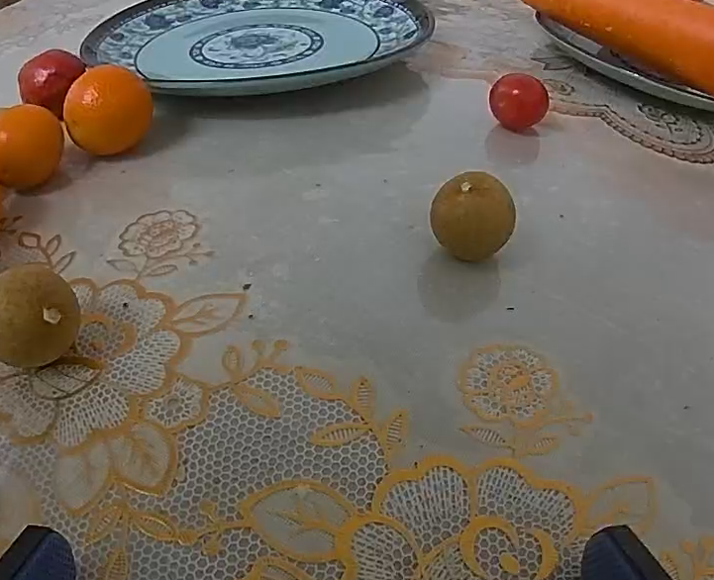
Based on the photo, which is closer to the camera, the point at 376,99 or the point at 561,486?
the point at 561,486

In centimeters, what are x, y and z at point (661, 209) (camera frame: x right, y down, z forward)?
(11.3, -3.2, 20.7)

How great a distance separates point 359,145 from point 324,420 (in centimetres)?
12.4

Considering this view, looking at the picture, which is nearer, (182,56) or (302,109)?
(302,109)

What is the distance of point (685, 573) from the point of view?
0.354 ft

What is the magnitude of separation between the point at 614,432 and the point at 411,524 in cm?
5.6

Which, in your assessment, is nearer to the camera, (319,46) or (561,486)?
(561,486)

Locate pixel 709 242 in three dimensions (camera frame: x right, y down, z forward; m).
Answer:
(0.127, -0.020, 0.194)

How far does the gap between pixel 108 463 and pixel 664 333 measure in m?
0.15

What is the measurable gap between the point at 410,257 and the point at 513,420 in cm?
6.1

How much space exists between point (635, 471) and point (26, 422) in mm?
147

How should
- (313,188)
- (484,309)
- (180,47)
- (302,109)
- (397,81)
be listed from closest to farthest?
(484,309), (313,188), (302,109), (397,81), (180,47)

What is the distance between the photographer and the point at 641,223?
199 millimetres

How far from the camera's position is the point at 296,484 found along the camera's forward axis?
12.4cm

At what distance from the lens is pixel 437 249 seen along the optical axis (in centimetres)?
18.2

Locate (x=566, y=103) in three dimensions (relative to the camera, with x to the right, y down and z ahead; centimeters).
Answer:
(9.8, -8.9, 26.7)

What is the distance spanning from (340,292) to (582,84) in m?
0.20

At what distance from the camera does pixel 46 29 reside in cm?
36.3

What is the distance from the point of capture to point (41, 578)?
87 mm

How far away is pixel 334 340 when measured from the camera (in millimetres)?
154

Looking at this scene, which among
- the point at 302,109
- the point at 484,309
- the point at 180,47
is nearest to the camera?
the point at 484,309

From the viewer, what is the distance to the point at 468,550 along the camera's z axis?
0.372 ft

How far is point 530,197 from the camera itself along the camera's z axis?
0.673 ft
